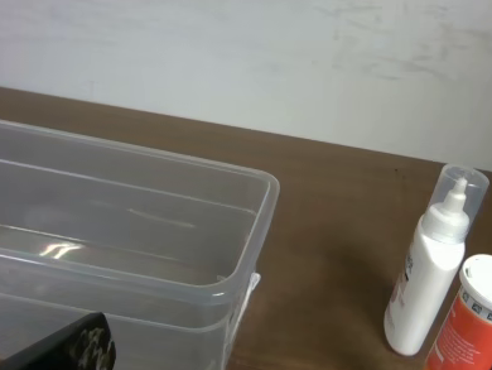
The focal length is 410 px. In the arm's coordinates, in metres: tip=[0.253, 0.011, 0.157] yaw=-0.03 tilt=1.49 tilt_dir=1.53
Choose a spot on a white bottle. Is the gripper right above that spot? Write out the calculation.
White bottle: pixel (433, 262)
Where the gripper would land: below the image
Offset right in the image ≈ 0.093 m
Offset up in the image ≈ 0.138 m
Image right, in the arm's axes = (cos(yaw), sin(yaw)) = (cos(-0.03), sin(-0.03)) = (1.000, -0.030)
Image up, in the arm's axes = (-sin(yaw), cos(yaw)) = (0.030, 1.000)
Move = offset right * image right + offset up * image up = 0.093 * (1.000, -0.030) + 0.138 * (0.030, 1.000) = (0.097, 0.135) m
New position = tip + move = (0.253, 0.011) + (0.097, 0.135) = (0.350, 0.146) m
Length of the move = sqrt(0.097^2 + 0.135^2) = 0.166 m
Lined up (within 0.02 m)? 0.166 >= 0.02, so no
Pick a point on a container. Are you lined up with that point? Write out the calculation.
Container: pixel (72, 225)
Where the gripper would land: below the image
Offset right in the image ≈ -0.182 m
Offset up in the image ≈ 0.222 m
Image right, in the arm's axes = (cos(yaw), sin(yaw)) = (cos(-0.03), sin(-0.03)) = (1.000, -0.030)
Image up, in the arm's axes = (-sin(yaw), cos(yaw)) = (0.030, 1.000)
Move = offset right * image right + offset up * image up = -0.182 * (1.000, -0.030) + 0.222 * (0.030, 1.000) = (-0.175, 0.227) m
New position = tip + move = (0.253, 0.011) + (-0.175, 0.227) = (0.078, 0.238) m
Length of the move = sqrt((-0.175)^2 + 0.227^2) = 0.287 m
Lined up (within 0.02 m)? 0.287 >= 0.02, so no
